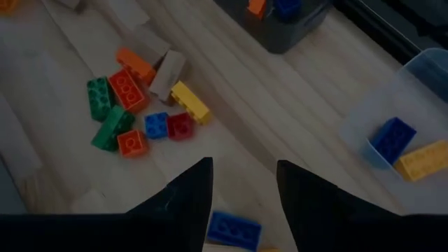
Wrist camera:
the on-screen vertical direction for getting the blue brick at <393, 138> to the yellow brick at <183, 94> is up
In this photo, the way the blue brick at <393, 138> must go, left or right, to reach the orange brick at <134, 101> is left.
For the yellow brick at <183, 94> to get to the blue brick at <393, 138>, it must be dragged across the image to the right.
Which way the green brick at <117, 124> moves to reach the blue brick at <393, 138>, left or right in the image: right.
